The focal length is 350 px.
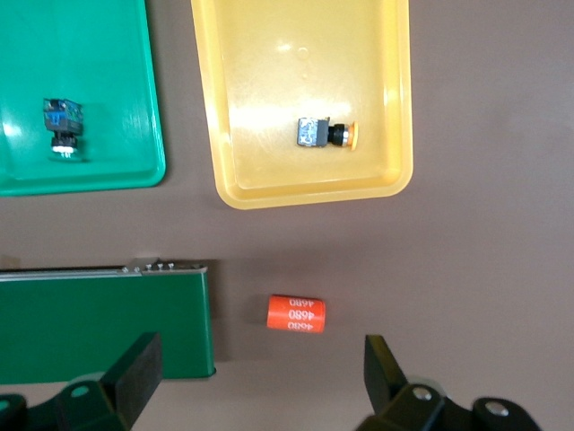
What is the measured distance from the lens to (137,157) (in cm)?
48.1

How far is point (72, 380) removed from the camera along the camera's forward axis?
1.519 ft

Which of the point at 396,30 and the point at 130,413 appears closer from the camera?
the point at 130,413

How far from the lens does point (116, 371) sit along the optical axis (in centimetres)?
11.7

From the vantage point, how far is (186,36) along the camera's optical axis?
0.45m

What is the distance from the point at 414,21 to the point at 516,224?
320mm

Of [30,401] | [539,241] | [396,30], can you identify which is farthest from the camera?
[30,401]

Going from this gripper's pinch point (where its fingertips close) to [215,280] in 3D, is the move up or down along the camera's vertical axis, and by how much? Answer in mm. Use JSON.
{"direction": "down", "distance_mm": 35}

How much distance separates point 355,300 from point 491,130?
308mm

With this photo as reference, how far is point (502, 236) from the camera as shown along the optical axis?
1.667 feet

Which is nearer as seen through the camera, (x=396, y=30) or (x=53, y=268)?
(x=396, y=30)

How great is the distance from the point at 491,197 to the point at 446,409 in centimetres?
47.3

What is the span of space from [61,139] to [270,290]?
34.8 centimetres

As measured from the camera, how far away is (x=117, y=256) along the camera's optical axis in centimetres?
50.8

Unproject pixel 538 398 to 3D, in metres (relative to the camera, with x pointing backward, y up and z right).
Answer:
(-0.561, -0.295, 0.406)

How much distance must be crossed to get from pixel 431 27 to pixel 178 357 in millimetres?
554

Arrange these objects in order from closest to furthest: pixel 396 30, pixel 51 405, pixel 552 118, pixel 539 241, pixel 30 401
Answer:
pixel 51 405, pixel 396 30, pixel 552 118, pixel 539 241, pixel 30 401

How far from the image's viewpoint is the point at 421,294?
524mm

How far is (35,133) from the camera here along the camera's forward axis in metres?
0.47

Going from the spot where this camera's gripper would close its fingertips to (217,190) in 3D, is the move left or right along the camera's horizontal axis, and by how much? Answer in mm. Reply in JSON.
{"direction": "left", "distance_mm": 86}

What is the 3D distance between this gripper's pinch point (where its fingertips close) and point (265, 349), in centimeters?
40.4

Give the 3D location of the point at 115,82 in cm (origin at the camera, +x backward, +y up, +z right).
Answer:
(-46.2, 18.1, -23.3)

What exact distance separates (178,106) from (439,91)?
1.162 feet

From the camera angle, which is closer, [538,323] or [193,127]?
[193,127]

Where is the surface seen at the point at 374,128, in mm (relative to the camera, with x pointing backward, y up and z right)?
(-477, 121, 117)

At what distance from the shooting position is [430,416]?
0.09 metres

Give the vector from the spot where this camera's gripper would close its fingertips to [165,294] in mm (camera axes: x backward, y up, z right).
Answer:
(-286, -41, -150)
